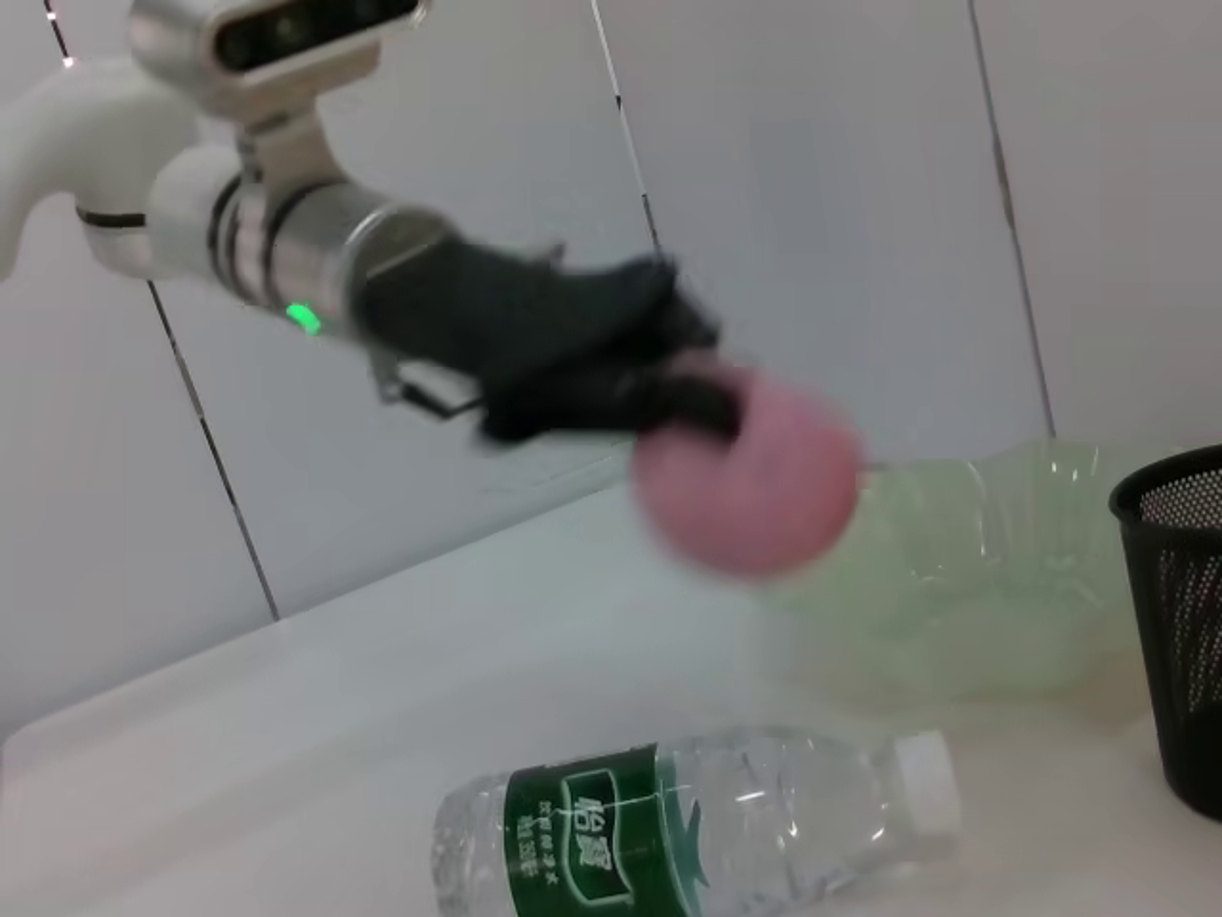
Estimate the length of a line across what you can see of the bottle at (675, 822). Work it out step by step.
Physical size ≈ 17.8 cm
Edge pixels: (436, 822), (959, 822)
Size in pixels = 959 − 436 = 523 px
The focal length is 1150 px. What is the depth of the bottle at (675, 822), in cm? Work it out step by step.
Depth = focal length × physical size / size in pixels = 1150 × 17.8 / 523 = 39.1 cm
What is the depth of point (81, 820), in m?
0.625
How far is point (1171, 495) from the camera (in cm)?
40.4
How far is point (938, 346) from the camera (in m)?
0.742
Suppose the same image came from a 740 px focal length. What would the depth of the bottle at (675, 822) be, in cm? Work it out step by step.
Depth = focal length × physical size / size in pixels = 740 × 17.8 / 523 = 25.2 cm
